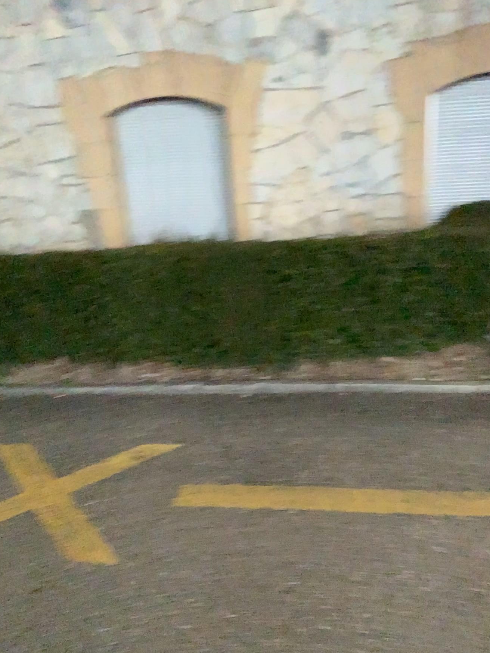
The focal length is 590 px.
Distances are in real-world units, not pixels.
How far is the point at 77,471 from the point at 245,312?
1231 millimetres

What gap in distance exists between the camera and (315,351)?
335cm

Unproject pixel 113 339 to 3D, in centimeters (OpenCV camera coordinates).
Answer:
(-77, 8, 351)

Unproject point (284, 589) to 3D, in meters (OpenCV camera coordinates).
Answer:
(0.13, 0.86, 1.95)

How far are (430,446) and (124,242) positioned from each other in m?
2.19

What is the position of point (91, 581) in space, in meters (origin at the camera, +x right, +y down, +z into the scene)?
(-0.54, 0.89, 2.09)

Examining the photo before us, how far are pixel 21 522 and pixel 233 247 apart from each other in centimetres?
171

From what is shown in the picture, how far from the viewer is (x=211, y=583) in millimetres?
2010

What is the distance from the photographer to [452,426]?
9.20ft

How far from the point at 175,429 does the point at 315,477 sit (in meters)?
0.83

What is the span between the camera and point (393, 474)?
8.14 feet

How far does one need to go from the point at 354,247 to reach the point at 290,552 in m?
1.64

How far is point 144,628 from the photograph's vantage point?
1.87 meters

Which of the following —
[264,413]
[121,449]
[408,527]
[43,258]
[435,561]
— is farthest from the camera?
[43,258]

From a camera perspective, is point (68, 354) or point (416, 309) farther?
point (68, 354)

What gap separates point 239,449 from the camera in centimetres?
278

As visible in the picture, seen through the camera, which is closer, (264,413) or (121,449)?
(121,449)

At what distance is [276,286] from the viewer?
128 inches

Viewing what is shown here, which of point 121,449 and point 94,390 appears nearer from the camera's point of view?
point 121,449

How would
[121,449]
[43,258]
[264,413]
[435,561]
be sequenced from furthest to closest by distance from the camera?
[43,258], [264,413], [121,449], [435,561]

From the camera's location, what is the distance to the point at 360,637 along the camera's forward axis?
176 centimetres

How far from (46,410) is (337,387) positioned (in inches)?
64.9

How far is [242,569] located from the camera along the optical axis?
2057 millimetres
